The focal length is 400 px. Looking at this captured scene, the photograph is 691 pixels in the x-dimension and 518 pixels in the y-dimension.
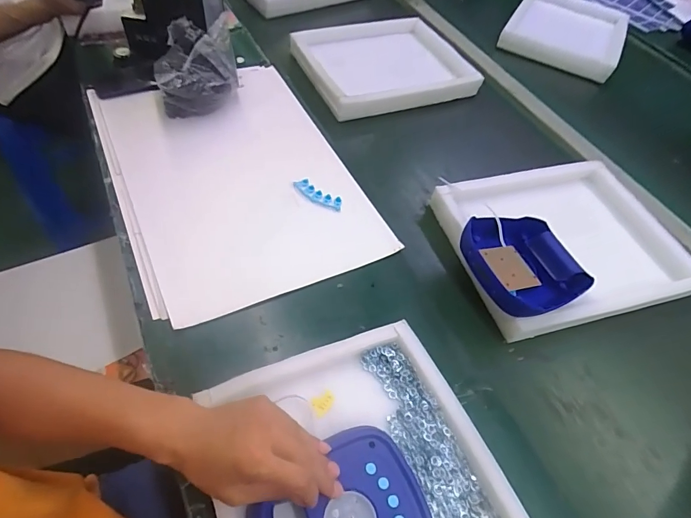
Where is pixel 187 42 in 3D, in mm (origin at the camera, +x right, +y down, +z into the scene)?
(-309, -417, 779)

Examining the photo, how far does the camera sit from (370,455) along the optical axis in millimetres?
417

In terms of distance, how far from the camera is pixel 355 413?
1.585 feet

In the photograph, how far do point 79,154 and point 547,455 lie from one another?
1.226m

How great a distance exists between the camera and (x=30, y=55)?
894mm

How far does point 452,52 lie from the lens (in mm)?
1104

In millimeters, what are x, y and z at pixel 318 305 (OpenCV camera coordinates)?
(-42, 70, 584)

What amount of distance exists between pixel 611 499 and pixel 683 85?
928 millimetres

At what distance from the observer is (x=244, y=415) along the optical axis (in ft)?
1.178

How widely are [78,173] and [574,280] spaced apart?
4.004ft

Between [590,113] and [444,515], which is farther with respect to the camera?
[590,113]

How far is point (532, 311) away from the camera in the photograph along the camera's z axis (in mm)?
576

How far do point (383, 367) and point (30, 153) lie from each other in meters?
1.150

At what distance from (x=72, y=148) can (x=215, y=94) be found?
548 mm

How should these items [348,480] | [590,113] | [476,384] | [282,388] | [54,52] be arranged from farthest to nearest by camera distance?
[590,113] > [54,52] > [476,384] > [282,388] > [348,480]

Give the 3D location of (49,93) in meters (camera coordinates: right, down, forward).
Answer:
(-0.724, -0.401, 0.947)

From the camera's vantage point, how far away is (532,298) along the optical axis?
0.586 metres

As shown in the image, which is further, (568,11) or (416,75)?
(568,11)

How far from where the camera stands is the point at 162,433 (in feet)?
1.180

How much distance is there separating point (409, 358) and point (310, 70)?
698mm

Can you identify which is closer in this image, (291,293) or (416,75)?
(291,293)

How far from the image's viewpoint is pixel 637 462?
0.532 metres

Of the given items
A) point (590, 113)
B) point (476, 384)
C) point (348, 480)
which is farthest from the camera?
point (590, 113)
